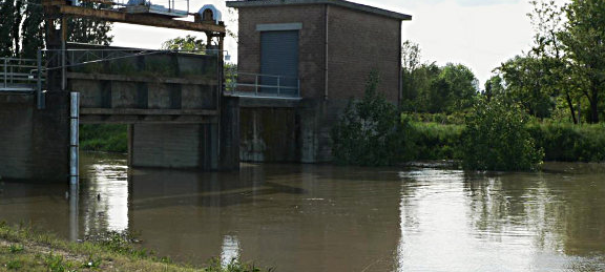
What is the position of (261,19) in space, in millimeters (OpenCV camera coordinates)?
(-2025, -5701, 41955)

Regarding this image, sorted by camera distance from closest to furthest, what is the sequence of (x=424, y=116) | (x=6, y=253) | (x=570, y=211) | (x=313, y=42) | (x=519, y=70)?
(x=6, y=253), (x=570, y=211), (x=313, y=42), (x=519, y=70), (x=424, y=116)

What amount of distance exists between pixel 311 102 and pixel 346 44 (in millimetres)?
3363

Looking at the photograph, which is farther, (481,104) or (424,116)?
(424,116)

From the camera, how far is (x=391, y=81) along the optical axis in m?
45.4

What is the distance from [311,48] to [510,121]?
9.99 meters

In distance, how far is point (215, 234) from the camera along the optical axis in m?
18.3

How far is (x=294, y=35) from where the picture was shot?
135ft

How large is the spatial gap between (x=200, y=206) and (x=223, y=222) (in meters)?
3.48

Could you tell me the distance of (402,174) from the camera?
35.5 metres

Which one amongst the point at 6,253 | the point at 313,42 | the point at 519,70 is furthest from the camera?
the point at 519,70

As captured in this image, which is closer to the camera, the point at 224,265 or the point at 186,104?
the point at 224,265

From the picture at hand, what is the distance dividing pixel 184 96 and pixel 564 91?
3285 centimetres

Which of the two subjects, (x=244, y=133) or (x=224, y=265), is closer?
(x=224, y=265)

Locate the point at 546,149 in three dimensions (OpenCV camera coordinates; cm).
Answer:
(1278, 72, 4442)

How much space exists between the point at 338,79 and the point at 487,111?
7741mm

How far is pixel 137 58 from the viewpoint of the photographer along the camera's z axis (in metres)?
31.3

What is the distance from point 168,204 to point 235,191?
397cm

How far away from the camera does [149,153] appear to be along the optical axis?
125 ft

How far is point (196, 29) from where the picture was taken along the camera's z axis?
33.7m

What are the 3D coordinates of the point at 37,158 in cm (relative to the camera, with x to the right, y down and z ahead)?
(-879, 73, 2882)

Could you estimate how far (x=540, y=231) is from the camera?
1882 cm

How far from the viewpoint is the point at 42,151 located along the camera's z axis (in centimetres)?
2873
